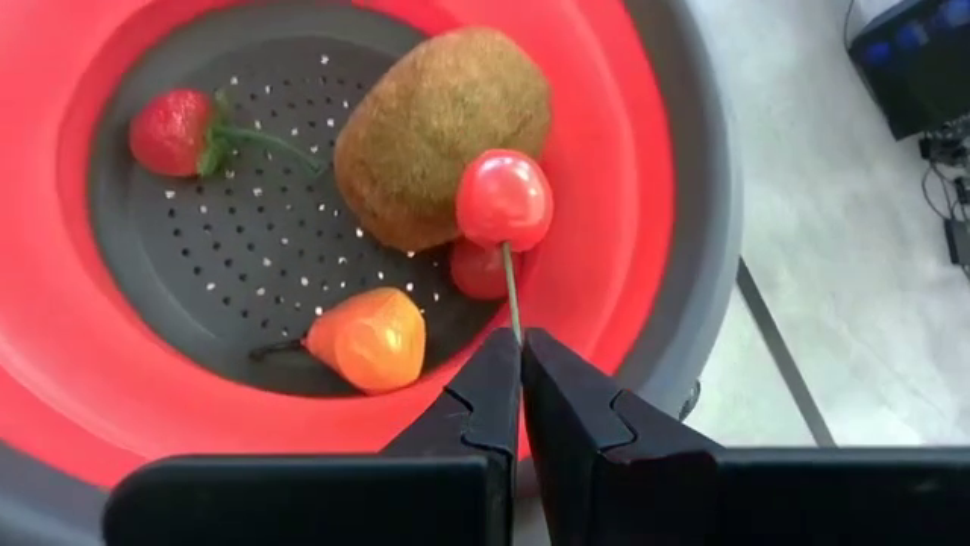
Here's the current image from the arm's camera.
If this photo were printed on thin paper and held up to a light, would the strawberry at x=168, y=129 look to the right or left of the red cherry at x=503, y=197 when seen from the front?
left
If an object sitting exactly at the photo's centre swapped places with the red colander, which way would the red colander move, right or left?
left
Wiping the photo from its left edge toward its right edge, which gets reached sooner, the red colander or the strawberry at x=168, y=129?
the strawberry
